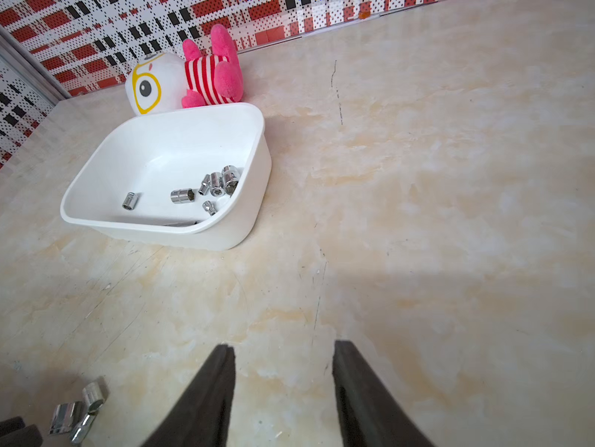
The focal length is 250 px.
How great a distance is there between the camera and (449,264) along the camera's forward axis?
22.0cm

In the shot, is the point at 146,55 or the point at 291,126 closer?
the point at 291,126

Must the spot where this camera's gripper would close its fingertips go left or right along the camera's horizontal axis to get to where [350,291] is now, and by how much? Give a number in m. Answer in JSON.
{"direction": "right", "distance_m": 0.052}

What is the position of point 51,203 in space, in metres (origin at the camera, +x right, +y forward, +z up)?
(-0.430, 0.403, 0.032)

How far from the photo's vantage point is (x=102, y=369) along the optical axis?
236mm

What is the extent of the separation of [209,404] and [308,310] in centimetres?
16.4

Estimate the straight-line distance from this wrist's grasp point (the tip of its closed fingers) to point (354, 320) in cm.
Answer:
13.1

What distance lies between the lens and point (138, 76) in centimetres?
36.5

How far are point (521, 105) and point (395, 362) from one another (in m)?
0.29

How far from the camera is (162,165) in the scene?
0.37 m

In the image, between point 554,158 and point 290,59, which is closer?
point 554,158

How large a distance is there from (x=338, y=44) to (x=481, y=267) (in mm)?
403

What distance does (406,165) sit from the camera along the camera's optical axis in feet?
0.91

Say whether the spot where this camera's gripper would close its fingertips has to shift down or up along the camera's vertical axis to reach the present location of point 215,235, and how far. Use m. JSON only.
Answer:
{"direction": "up", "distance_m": 0.039}

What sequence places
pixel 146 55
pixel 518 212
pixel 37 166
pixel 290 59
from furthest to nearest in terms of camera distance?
pixel 146 55 → pixel 37 166 → pixel 290 59 → pixel 518 212

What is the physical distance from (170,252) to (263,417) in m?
0.19

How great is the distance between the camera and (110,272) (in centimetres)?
29.6

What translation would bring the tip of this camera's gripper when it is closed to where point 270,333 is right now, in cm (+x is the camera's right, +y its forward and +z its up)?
(-1.8, 12.6, -4.1)

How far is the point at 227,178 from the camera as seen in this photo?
0.969ft

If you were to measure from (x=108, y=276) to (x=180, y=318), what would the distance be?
0.427 feet

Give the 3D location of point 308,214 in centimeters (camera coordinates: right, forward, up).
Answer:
(1.0, 27.4, 1.0)

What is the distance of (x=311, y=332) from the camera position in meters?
0.21

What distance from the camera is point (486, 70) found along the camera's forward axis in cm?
32.3

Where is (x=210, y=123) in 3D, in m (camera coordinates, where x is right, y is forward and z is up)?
(-0.114, 0.315, 0.121)

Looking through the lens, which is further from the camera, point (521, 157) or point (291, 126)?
point (291, 126)

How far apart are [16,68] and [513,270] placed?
104.6 centimetres

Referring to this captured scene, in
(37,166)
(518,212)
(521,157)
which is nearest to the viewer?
(518,212)
